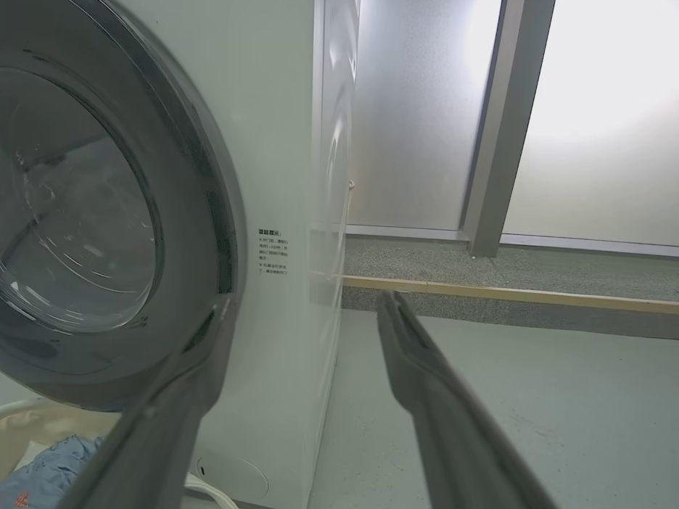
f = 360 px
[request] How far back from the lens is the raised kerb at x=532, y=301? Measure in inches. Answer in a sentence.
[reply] The raised kerb at x=532, y=301 is at a depth of 42.2 in.
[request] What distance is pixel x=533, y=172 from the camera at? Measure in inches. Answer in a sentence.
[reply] In this image, the depth of pixel x=533, y=172 is roughly 46.1 in.
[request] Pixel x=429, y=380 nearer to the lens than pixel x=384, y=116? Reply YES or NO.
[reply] YES
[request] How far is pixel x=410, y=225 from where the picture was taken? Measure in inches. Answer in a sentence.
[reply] By my estimate, pixel x=410, y=225 is 48.4 in from the camera.
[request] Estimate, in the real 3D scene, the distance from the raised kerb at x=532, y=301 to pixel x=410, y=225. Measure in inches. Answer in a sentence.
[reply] In the real scene, the raised kerb at x=532, y=301 and pixel x=410, y=225 are separated by 16.5 in, point to point.
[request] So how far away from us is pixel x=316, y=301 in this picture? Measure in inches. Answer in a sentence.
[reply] The camera sees pixel x=316, y=301 at a depth of 16.6 in.
